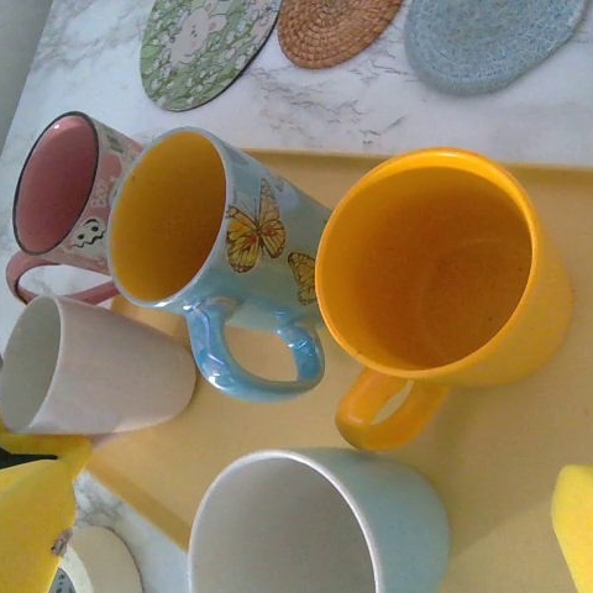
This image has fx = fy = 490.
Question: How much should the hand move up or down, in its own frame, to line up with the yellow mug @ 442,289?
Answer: Down by 2.8 centimetres.

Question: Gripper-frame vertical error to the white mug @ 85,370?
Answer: Down by 7.5 centimetres.

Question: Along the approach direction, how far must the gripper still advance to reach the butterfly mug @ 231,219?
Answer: 12.4 centimetres.

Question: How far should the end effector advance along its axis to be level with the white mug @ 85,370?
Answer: 15.6 centimetres.

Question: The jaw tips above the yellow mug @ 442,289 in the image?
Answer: Nope.

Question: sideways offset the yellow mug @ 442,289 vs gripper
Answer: Right by 6.6 centimetres.

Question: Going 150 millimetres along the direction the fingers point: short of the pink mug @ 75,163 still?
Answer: Yep.

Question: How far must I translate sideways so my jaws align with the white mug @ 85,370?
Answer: Left by 12.6 centimetres.

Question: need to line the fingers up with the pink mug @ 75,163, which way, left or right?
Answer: Left.

